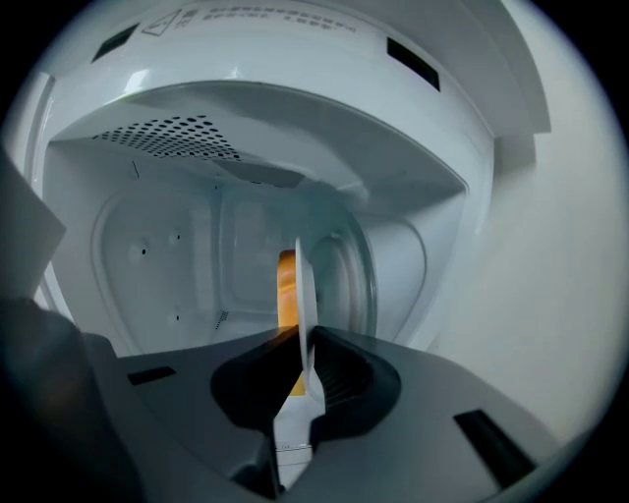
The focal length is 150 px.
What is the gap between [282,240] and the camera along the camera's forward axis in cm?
27.2

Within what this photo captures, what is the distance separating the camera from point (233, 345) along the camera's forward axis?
0.064m

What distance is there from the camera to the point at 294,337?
0.090 m
